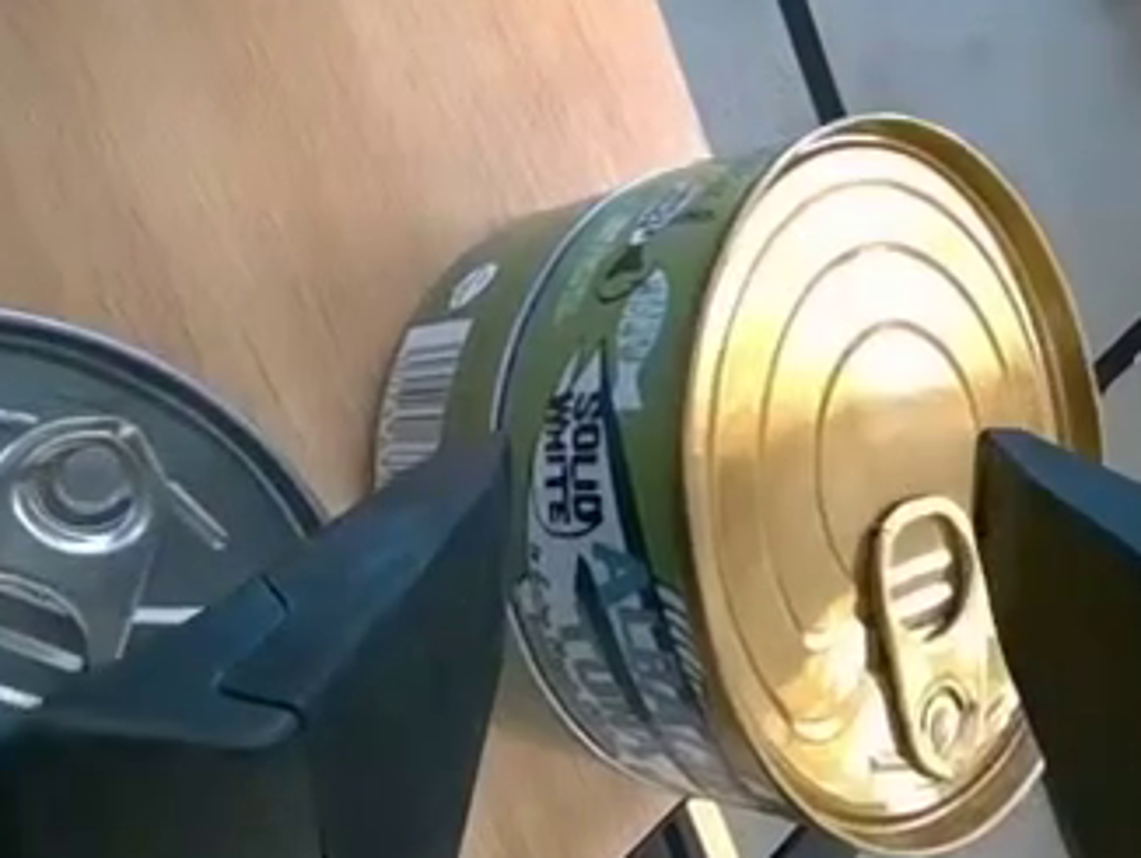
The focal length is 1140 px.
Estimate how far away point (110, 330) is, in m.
0.136
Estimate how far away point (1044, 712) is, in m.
0.091
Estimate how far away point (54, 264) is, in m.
0.133
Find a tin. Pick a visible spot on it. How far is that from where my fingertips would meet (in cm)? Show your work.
Where the fingertips would meet: at (764, 472), depth: about 10.9 cm
Tin: at (743, 337), depth: about 12.3 cm
Ahead = object depth - fingertip depth = 12.3 - 10.9 = 1.4 cm
Right of the fingertips: about -0.1 cm
Down from the fingertips: about -1.2 cm
Straight-line distance = sqrt(ahead^2 + right^2 + down^2) = sqrt(1.4^2 + (-0.1)^2 + (-1.2)^2) = 1.8 cm
